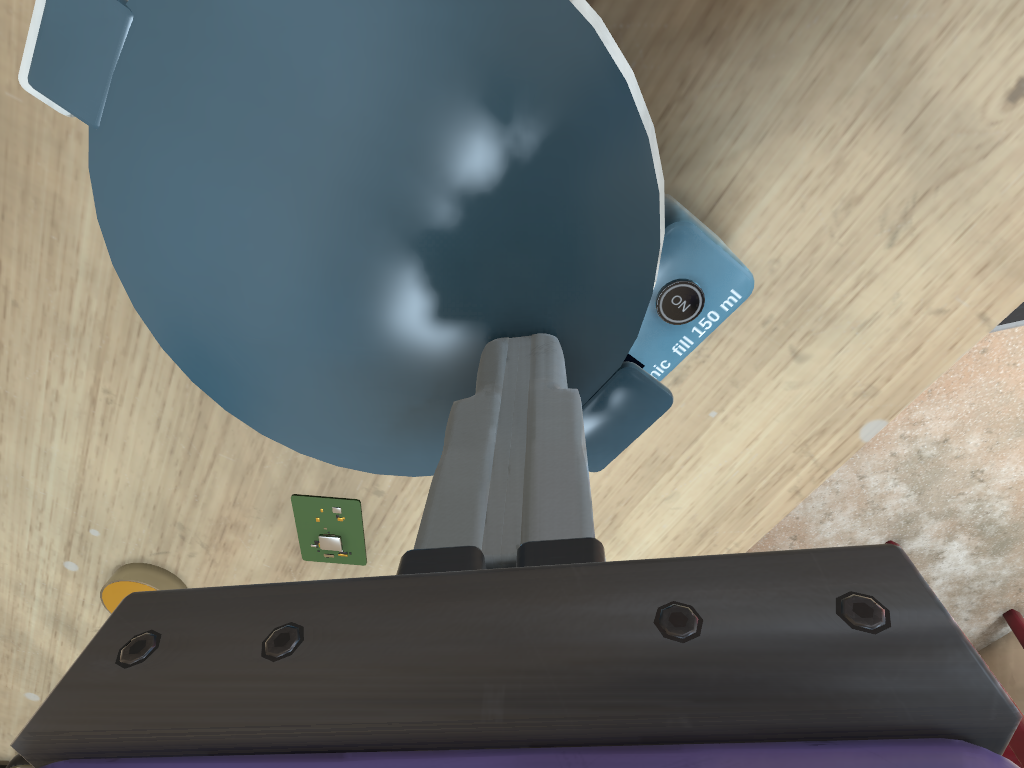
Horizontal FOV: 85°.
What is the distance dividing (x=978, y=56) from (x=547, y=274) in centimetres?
20.2

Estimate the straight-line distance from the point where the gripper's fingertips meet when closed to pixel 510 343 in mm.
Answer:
15

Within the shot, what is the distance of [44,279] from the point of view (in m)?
0.274

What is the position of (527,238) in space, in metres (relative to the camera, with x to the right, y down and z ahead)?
(0.004, -0.035, 0.134)

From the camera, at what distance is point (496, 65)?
11.7 centimetres

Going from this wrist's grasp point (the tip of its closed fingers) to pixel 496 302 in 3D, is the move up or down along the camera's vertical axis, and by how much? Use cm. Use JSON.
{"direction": "up", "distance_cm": 2.0}

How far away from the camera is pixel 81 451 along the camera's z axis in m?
0.329

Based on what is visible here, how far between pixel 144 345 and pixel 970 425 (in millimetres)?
1619

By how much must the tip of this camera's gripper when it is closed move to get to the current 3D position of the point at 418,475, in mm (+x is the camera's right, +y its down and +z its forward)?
(-34, 30, 25)

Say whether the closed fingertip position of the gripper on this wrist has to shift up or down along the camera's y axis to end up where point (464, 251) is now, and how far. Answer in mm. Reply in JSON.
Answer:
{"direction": "up", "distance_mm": 32}

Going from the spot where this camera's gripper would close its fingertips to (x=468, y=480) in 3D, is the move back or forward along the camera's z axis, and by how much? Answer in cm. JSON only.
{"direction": "back", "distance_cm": 5.7}

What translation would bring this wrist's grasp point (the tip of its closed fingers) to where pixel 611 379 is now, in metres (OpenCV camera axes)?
(0.023, -0.001, 0.003)

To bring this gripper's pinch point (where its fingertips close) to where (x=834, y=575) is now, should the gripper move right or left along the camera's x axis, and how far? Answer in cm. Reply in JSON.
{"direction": "right", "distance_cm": 3.0}

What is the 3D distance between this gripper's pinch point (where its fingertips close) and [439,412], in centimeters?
2.8

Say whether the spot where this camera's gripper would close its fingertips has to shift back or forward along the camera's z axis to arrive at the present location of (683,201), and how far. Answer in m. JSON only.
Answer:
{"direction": "forward", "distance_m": 0.086}

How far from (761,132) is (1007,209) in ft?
0.364

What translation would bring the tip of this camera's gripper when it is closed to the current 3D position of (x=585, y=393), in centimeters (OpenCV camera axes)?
(1.6, 0.3, 0.5)

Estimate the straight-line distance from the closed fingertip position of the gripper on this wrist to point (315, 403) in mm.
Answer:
62

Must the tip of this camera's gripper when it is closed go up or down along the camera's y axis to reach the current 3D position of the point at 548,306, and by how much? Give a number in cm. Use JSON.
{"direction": "up", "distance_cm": 1.9}

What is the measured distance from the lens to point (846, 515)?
1.463m
